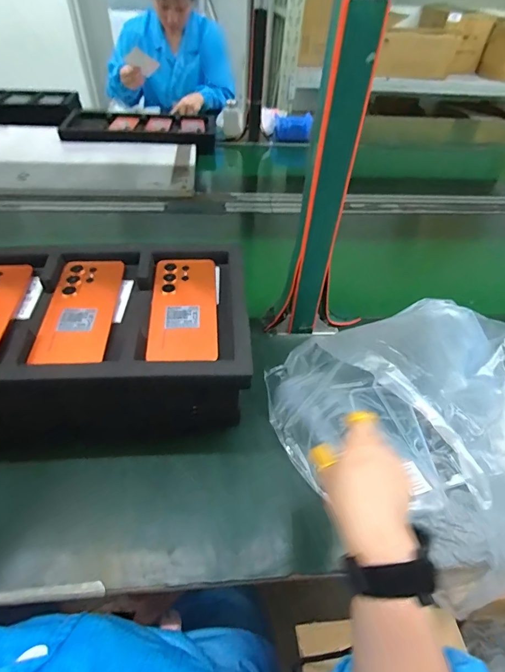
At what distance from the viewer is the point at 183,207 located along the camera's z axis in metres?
0.943

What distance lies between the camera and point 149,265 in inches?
19.21

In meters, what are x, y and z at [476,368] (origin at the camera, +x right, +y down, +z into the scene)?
(0.312, 0.046, 0.513)

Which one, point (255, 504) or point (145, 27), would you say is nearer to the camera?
point (255, 504)

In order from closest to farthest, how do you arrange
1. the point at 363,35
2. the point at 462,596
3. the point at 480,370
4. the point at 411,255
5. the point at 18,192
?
the point at 363,35
the point at 462,596
the point at 480,370
the point at 18,192
the point at 411,255

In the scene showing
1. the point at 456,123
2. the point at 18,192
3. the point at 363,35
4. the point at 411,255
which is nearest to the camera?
the point at 363,35

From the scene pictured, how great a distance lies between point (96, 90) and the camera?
2224 millimetres

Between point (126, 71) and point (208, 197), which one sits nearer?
point (208, 197)

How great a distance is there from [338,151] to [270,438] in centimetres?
36.7

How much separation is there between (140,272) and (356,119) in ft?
1.018

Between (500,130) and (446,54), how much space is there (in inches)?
19.75

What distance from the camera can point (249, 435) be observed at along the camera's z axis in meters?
0.495

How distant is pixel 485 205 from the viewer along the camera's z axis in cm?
103.6

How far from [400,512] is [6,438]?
0.421 metres

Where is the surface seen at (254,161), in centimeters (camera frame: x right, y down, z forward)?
(0.7, -64.9, 139.1)

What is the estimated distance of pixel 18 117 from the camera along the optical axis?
1.216 m

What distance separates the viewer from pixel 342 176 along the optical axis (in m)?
0.450

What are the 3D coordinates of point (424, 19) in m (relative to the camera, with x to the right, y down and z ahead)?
(0.969, -1.784, 2.137)

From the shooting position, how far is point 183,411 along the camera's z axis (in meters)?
0.418

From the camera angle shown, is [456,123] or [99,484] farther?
[456,123]

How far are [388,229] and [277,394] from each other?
2.246ft

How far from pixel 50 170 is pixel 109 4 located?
4.958 ft

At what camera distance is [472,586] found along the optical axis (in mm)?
395
